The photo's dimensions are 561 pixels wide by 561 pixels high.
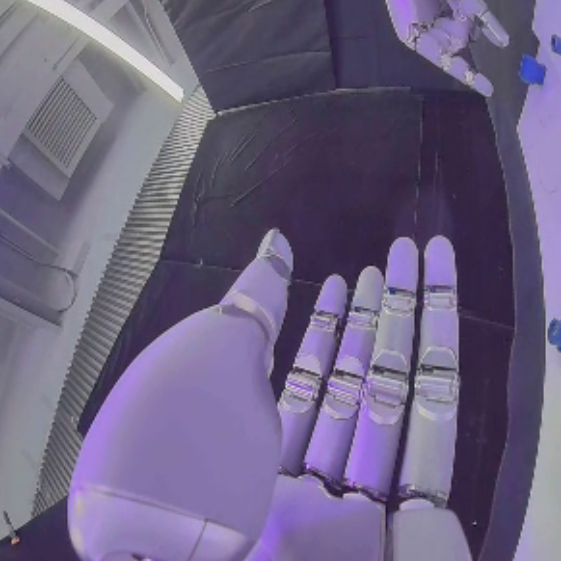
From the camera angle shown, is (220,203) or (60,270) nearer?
(220,203)

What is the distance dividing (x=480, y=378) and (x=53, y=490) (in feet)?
6.30

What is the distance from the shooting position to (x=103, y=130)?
169.6 cm

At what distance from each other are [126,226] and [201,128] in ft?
2.12

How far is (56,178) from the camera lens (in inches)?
56.59

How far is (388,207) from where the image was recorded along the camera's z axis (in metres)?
0.83

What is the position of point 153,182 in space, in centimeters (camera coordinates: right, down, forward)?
(-74.6, -49.3, 142.0)

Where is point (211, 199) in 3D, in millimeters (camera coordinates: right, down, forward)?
(-302, -294, 1123)

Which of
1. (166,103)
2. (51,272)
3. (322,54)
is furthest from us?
(166,103)

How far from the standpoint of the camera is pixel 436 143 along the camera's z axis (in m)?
0.86

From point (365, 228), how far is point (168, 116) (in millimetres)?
1698

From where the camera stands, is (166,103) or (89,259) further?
(166,103)

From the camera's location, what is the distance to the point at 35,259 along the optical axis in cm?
132.7

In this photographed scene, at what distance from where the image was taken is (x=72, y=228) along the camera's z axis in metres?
1.55

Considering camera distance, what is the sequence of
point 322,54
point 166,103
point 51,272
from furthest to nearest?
point 166,103, point 51,272, point 322,54

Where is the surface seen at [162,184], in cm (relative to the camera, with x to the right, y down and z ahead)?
(-65.6, -45.8, 136.8)

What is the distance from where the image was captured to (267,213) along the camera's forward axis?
989 millimetres

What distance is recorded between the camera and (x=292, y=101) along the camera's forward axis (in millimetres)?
1210

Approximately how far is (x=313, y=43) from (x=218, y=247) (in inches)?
34.06

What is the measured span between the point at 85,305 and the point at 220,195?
1.01 meters

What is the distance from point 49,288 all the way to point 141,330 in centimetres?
110.0

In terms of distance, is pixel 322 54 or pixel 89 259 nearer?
pixel 322 54

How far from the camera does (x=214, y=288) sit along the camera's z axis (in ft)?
3.09
